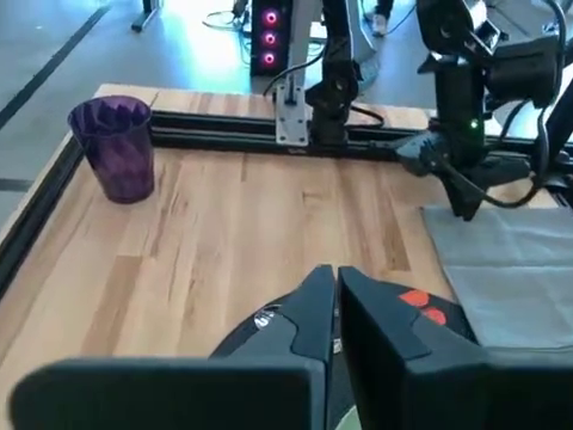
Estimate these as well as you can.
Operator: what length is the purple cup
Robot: About 4.9 inches
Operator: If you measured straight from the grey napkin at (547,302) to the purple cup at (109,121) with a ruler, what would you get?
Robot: About 22.7 inches
